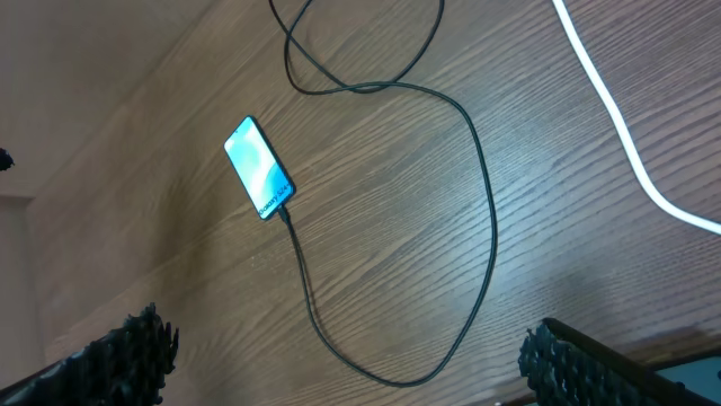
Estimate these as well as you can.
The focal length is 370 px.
checking depth order, point (438,94) or point (32,192) nearer the camera?
point (438,94)
In three-dimensional space, how far apart are point (438,94) and point (238,194)? In centimeters, please. Digits only.
34.7
what is distance between point (166,167) and point (660,289)
In centimeters, please. Digits only.
74.2
Any idea how far point (32,192) is from point (154,262)? In centimeters, please. Digits only.
52.9
Tell me which of point (154,262) and point (660,289) sits nearer to the lens.
point (660,289)
Give me the depth of point (531,170). In centimeters, please. Digits only.
38.1
Tell me the distance between the camera and point (238,194). In centimeters, please. Digits only.
58.7
